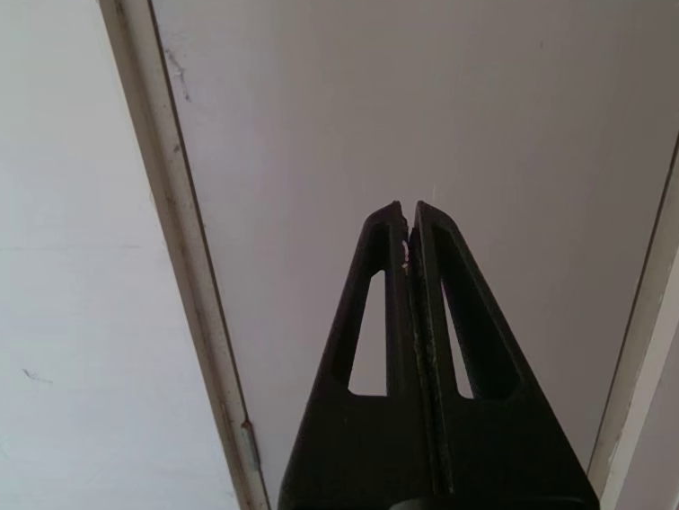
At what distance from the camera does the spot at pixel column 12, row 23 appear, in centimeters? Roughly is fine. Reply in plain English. Measured from the camera, the spot at pixel column 12, row 23 is 52 cm away.
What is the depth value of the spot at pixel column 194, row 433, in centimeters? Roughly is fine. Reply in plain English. Looking through the camera, the spot at pixel column 194, row 433 is about 84 cm away.
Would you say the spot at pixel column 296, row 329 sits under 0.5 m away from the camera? no
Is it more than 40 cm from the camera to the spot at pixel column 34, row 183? yes
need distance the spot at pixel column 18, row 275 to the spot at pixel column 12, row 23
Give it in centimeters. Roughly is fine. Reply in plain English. Going straight from the spot at pixel column 18, row 275 to the spot at pixel column 12, row 23 covers 30 cm.
